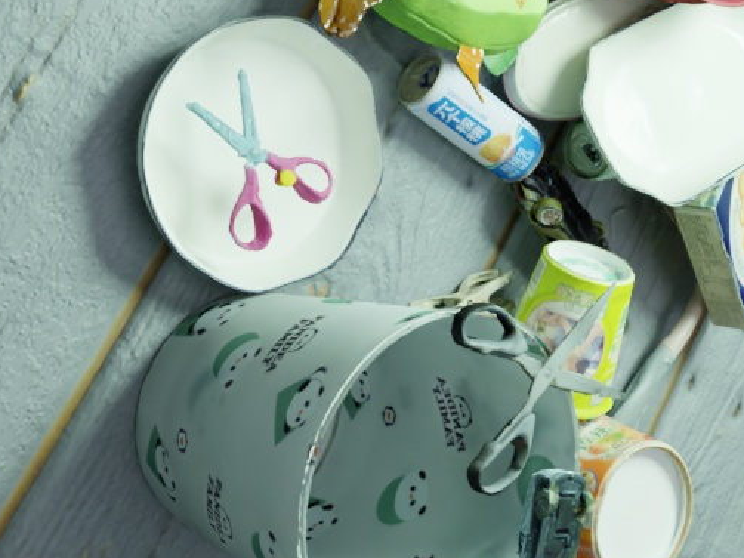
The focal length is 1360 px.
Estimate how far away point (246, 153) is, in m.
0.987
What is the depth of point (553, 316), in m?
1.104
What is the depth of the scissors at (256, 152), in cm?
97.2
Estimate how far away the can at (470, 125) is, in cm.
114.0
